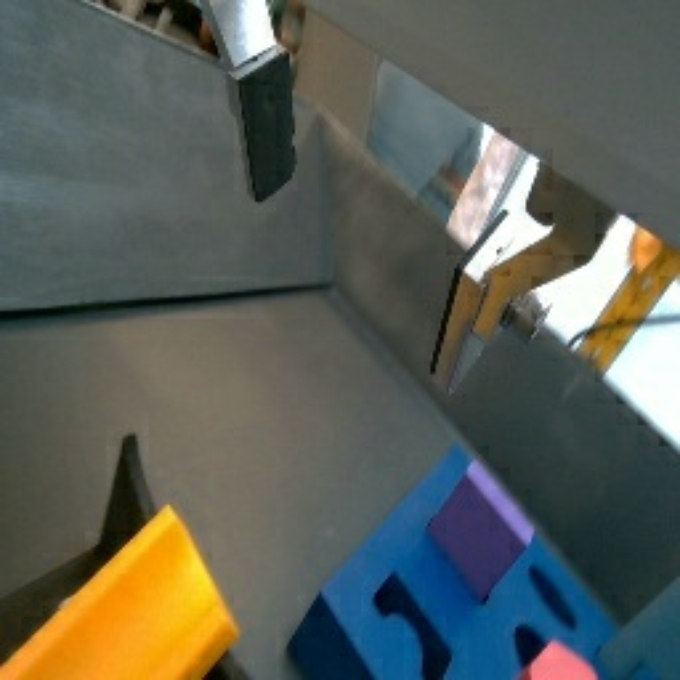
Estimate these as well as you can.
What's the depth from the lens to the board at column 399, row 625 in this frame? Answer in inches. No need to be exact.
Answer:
The depth of the board at column 399, row 625 is 10 inches.
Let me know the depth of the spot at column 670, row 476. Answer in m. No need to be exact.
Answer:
The spot at column 670, row 476 lies at roughly 0.44 metres from the camera.
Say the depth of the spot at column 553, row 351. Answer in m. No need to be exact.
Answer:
The spot at column 553, row 351 has a depth from the camera of 0.49 metres.
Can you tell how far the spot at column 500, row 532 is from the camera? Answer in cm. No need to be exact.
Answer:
The camera is separated from the spot at column 500, row 532 by 28 centimetres.
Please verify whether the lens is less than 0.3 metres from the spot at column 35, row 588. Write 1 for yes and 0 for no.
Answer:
1
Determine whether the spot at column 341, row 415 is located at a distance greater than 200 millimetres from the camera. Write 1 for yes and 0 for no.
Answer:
1
